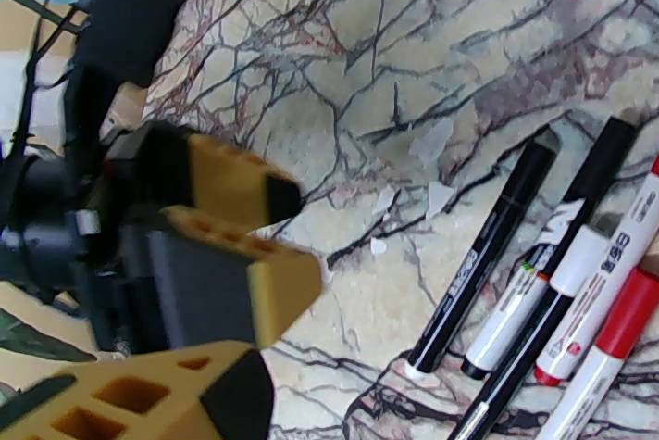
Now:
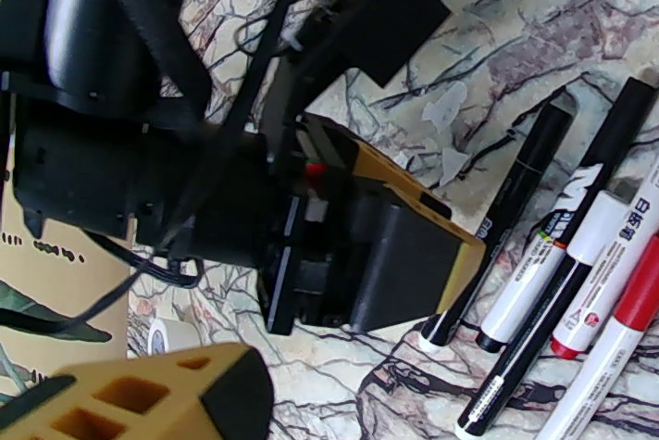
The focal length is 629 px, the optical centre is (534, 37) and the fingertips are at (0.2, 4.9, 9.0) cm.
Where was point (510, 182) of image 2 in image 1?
[495, 215]
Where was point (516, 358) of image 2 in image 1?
[501, 385]
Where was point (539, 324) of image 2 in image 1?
[522, 353]
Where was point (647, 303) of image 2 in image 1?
[627, 332]
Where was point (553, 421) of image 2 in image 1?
out of view
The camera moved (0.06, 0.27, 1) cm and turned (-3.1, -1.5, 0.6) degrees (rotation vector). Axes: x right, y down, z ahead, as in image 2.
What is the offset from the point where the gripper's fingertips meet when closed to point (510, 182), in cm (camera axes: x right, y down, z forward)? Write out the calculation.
Same point in image 1: (495, 215)
Lens distortion: small
With the camera's turn undone = (495, 215) rotated by (3.1, 1.5, -0.6) degrees = (514, 179)
Parallax in x = 514 - 510 = 4 px, too small to triangulate
Depth by eye ~ 29.6 cm
Right of the camera = (x - centre x) * depth / focal length = (510 - 534) * 29.6 / 629 = -1.1 cm
Down from the camera = (y - centre y) * depth / focal length = (182 - 37) * 29.6 / 629 = 6.8 cm
Offset = (right, down, depth) - fingertips = (-1.1, 6.8, 29.6) - (0.2, 4.9, 9.0) = (-1.3, 1.9, 20.6) cm
Would the fingertips close on that exact spot? no
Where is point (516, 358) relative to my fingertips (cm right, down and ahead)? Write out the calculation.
Same point in image 1: (501, 385)
Lens distortion: too large to triangulate
Depth by eye ~ 25.3 cm
Right of the camera ~ -0.8 cm
Down from the camera ~ 14.3 cm
Offset = (right, down, depth) - fingertips = (-0.8, 14.3, 25.3) - (0.2, 4.9, 9.0) = (-1.0, 9.4, 16.3) cm
Would the fingertips close on that exact spot? no
